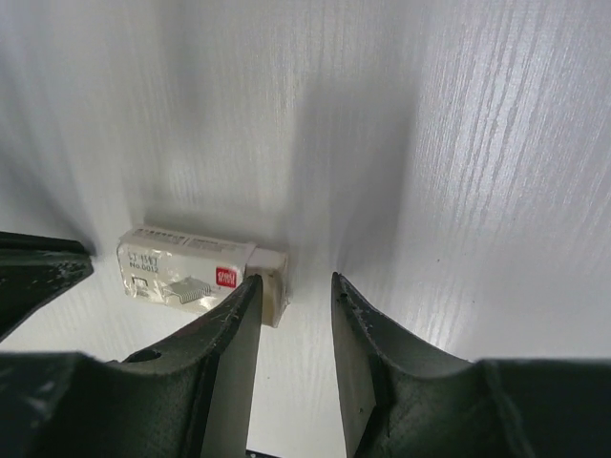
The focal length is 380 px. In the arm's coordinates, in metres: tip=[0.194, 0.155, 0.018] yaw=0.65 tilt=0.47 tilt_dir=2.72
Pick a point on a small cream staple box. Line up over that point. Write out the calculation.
Small cream staple box: pixel (187, 272)
Spot straight below the gripper: (300, 272)
Offset right in the picture ≈ -0.042 m
Offset up in the picture ≈ 0.004 m
Picture right, in the arm's axes = (cos(yaw), sin(yaw)) = (cos(0.65), sin(0.65)) = (0.796, 0.605)
Picture up, in the arm's axes = (-sin(yaw), cos(yaw)) = (-0.605, 0.796)
Move = offset right · picture right + offset up · picture up = -0.042 · (0.796, 0.605) + 0.004 · (-0.605, 0.796) = (-0.036, -0.022) m
Target = tip + move = (0.194, 0.155) + (-0.036, -0.022) = (0.158, 0.133) m
Length of the move = √((-0.036)² + (-0.022)²) = 0.042 m
Lined up already (within 0.02 m)? 0.042 ≥ 0.02, so no
